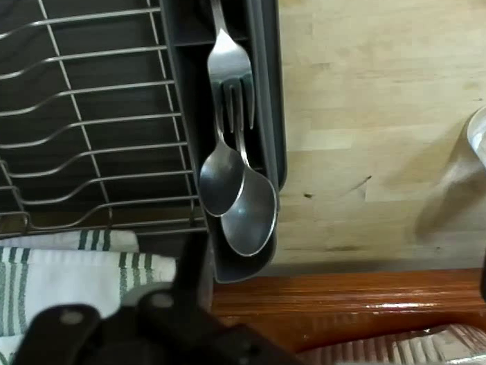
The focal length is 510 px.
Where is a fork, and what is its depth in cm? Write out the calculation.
Location: (232, 86)
Edge pixels: (209, 54), (244, 49)
Size in the image = √((244 - 209)² + (54 - 49)²) = 35 px
Physical size ≈ 2.2 cm
Depth = focal length · physical size / size in the image = 510 · 2.2 / 35 = 32.1 cm
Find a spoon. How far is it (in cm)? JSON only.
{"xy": [250, 217], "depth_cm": 35.7}
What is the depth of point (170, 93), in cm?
45.0
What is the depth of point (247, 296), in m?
0.45
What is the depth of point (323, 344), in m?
0.46
